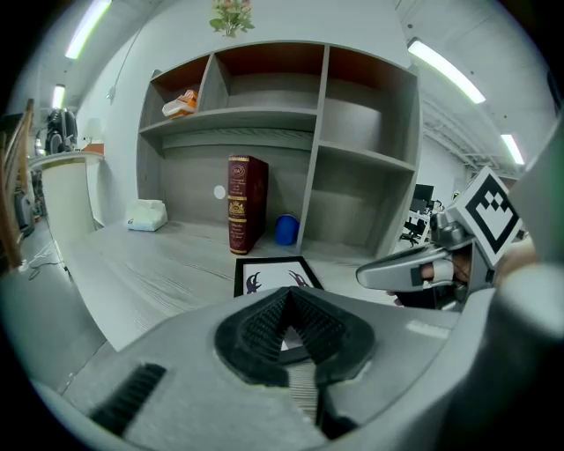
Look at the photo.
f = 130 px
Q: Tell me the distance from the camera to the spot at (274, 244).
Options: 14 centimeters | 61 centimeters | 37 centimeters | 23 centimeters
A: 37 centimeters
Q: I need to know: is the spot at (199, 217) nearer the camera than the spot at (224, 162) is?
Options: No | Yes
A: No
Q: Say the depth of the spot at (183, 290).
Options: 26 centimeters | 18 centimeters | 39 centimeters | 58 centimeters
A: 18 centimeters
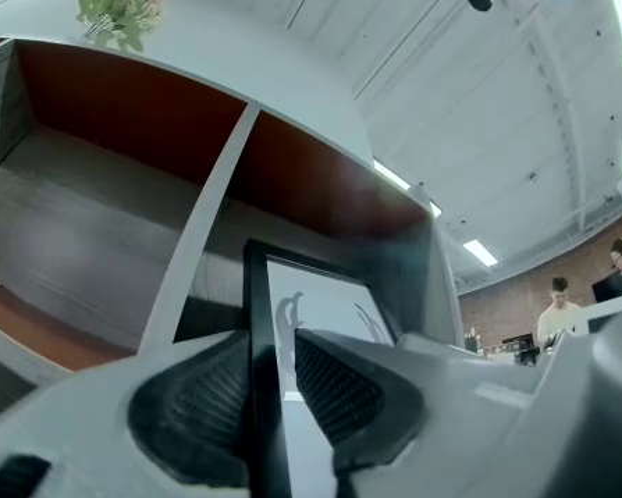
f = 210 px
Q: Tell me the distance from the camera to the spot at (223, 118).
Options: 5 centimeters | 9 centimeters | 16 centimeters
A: 16 centimeters
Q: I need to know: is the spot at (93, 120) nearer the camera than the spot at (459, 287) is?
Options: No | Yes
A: Yes
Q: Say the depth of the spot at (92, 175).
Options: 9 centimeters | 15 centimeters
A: 15 centimeters
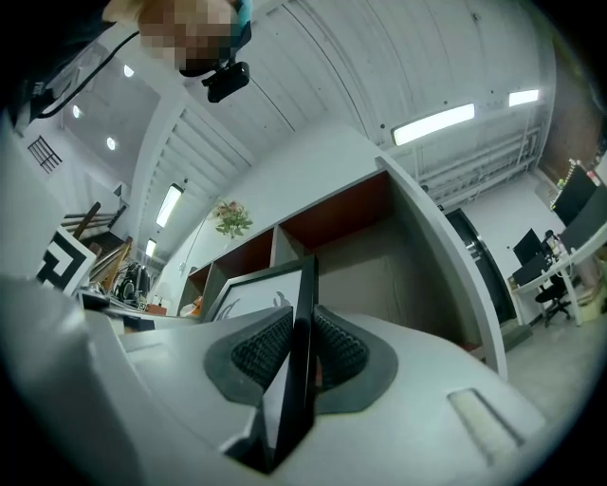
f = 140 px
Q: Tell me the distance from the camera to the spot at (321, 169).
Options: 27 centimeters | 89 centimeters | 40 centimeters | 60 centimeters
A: 60 centimeters
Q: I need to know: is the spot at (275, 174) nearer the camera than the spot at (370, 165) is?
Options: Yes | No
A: No
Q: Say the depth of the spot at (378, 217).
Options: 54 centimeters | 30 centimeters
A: 30 centimeters
